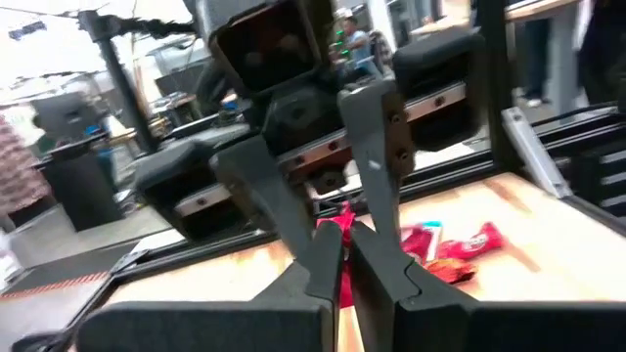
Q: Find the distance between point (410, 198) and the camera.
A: Close to 53.7 centimeters.
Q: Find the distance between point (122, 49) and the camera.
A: Close to 88.1 centimeters.
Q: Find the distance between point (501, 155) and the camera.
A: Close to 52.1 centimeters.
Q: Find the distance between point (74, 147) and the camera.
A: Close to 352.6 centimeters.
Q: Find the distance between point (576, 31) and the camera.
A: Close to 172.4 centimeters.
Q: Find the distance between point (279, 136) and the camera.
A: Close to 16.9 centimeters.
